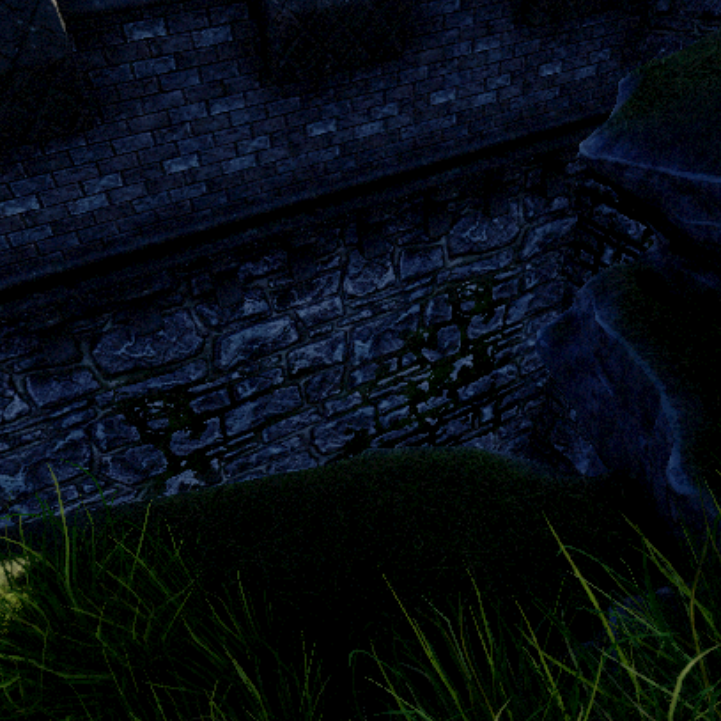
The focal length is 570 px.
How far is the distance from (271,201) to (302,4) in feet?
6.50

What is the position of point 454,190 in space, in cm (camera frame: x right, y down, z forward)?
(119, -222, 720)

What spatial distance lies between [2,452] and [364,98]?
5.97 metres

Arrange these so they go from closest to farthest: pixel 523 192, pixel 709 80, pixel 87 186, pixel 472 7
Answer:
pixel 709 80 < pixel 87 186 < pixel 472 7 < pixel 523 192

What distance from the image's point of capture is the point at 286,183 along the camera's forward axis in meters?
5.90

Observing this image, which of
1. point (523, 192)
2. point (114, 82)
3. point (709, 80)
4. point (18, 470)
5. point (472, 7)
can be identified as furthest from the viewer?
point (523, 192)

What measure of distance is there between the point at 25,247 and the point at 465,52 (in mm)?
4946

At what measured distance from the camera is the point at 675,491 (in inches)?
113

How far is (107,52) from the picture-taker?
442 cm

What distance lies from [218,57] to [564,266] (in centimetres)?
686

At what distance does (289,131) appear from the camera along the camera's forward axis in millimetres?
5577

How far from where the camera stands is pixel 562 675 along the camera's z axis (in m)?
2.39

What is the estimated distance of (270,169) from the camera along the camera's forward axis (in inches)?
225

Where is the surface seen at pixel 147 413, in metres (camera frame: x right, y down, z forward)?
(-2.85, 0.67, 7.46)

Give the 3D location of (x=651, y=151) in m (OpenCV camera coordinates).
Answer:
(1.95, -1.43, 3.85)

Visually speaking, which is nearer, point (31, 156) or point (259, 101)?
point (31, 156)

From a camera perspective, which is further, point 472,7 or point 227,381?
point 227,381

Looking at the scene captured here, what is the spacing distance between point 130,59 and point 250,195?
5.64 feet

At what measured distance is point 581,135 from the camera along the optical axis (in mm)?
7586

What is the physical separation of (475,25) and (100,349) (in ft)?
18.4

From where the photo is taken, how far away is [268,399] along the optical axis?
8330 millimetres

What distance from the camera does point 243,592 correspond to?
2972 millimetres

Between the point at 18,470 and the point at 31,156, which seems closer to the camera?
the point at 31,156
